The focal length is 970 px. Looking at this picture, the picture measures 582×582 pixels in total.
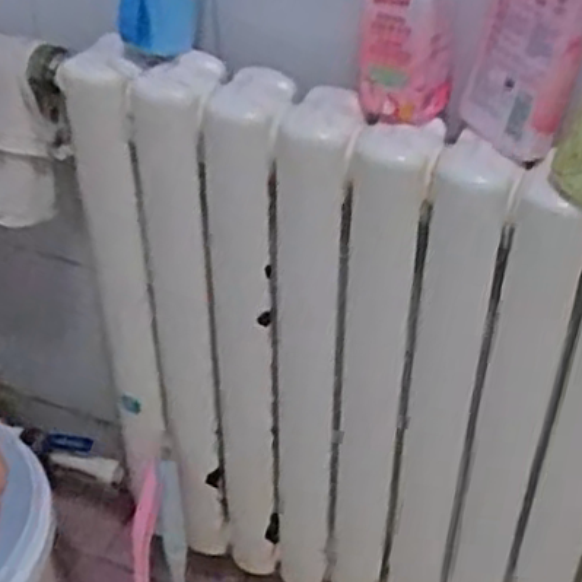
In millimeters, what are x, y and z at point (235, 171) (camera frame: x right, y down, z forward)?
(-46, -102, 836)

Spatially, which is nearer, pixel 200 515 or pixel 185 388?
pixel 185 388

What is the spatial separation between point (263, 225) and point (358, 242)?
88mm

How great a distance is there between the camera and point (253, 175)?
2.726 ft

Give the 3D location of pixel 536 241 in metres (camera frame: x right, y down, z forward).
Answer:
(0.192, -0.039, 0.747)

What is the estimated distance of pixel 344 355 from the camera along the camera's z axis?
93.6cm

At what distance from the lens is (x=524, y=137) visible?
0.769 meters

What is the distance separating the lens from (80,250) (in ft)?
3.780

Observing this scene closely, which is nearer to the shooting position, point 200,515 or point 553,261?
point 553,261

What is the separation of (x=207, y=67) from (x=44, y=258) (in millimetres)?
428

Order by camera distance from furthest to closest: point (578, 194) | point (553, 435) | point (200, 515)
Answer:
1. point (200, 515)
2. point (553, 435)
3. point (578, 194)

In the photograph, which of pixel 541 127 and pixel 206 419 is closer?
pixel 541 127

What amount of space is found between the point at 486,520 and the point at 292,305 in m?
0.304

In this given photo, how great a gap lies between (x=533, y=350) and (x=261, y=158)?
11.28 inches

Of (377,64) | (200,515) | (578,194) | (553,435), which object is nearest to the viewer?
(578,194)

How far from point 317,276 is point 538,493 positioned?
306mm

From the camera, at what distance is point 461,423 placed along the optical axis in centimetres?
92.3

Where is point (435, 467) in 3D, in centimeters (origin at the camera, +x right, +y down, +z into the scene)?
(14.5, 17.8, 96.9)

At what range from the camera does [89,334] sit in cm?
125.2

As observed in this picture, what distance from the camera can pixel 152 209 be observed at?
904 mm

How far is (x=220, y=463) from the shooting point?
1.084 m

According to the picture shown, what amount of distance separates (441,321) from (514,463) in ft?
0.554

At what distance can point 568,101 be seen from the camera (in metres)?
0.712
